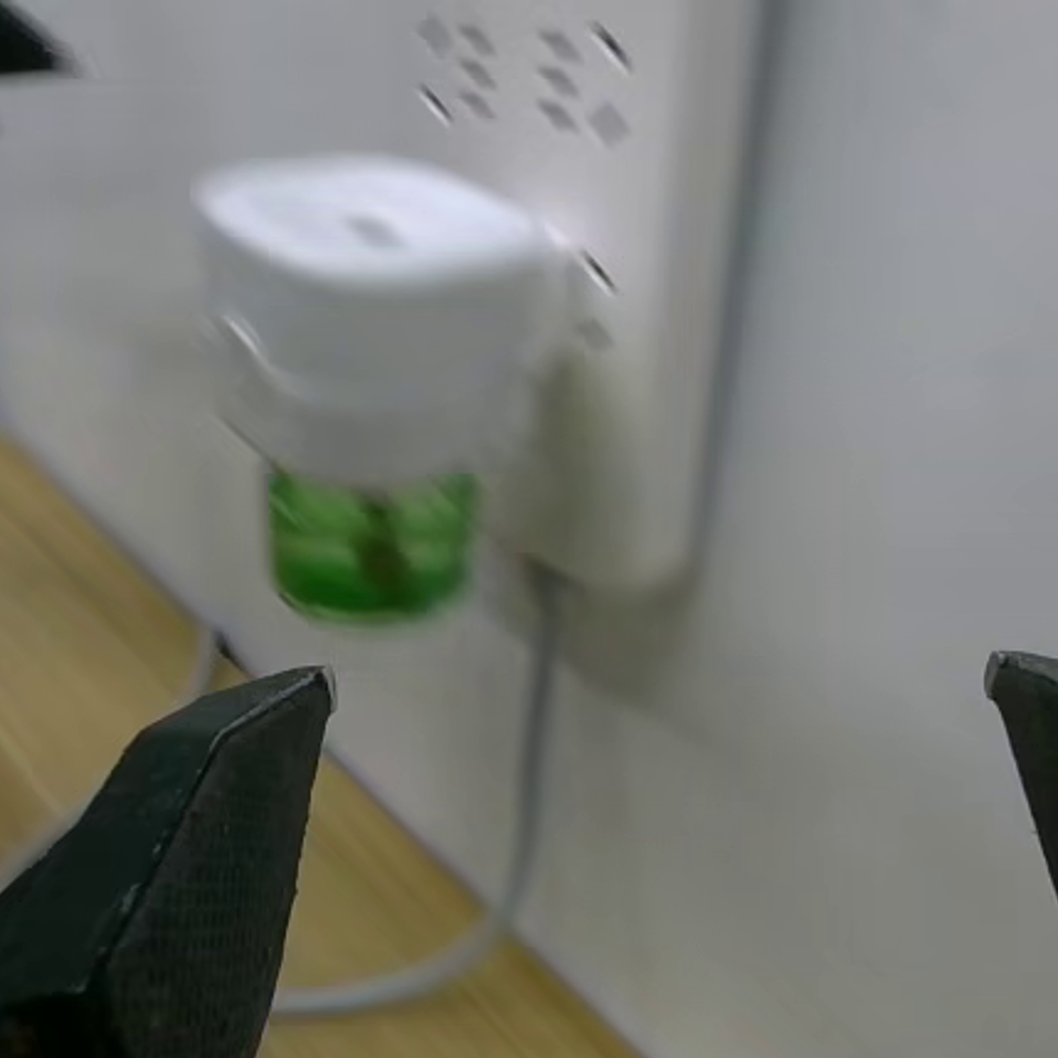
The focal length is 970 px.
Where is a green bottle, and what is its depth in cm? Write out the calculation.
Pixel: (363, 556)
Endpoints: (273, 546), (472, 551)
Size in the image = sqrt((472 - 273)^2 + (551 - 546)^2) = 199 px
True size ≈ 4.3 cm
Distance = focal length * true size / size in the image = 970 * 4.3 / 199 = 21.0 cm
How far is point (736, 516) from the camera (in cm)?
22.4
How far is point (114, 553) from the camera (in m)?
0.511
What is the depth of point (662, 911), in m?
0.281
